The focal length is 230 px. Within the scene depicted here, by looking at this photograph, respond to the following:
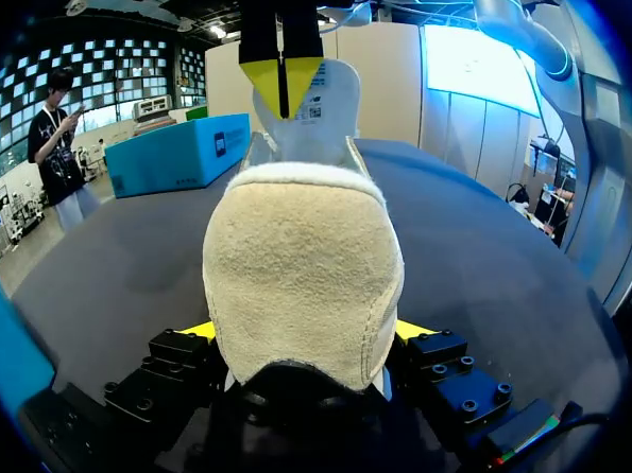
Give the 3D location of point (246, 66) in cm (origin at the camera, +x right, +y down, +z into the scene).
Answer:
(-3.4, -8.7, 8.6)

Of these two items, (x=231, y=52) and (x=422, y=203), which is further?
(x=231, y=52)

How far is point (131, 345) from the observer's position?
11.5 cm

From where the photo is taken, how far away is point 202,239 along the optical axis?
246 mm

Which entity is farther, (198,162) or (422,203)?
(198,162)

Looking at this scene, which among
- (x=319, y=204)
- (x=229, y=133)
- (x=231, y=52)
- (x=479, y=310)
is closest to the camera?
(x=319, y=204)

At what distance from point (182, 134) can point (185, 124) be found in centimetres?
2.0

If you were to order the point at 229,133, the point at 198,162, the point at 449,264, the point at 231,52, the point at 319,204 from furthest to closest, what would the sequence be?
the point at 231,52
the point at 229,133
the point at 198,162
the point at 449,264
the point at 319,204

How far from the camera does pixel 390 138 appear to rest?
196.8cm

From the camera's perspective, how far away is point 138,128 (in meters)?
2.39

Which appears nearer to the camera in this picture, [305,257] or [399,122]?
[305,257]

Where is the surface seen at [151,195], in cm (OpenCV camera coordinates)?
(-36.4, -9.0, 39.5)

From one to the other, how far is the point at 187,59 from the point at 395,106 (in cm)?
654.6

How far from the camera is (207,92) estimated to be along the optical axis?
6.754 feet

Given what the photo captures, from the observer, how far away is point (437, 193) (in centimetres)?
36.9

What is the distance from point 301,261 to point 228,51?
2.90 meters

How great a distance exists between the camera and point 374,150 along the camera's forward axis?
2.309ft

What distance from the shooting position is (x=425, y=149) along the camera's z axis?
1922mm

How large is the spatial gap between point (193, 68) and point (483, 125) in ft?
23.33

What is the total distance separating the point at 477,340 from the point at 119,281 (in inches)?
13.39

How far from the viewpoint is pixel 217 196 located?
0.36 metres

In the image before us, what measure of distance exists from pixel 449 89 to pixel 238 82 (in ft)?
7.09

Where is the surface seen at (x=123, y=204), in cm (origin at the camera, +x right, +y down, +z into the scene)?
(-43.7, -7.3, 36.9)
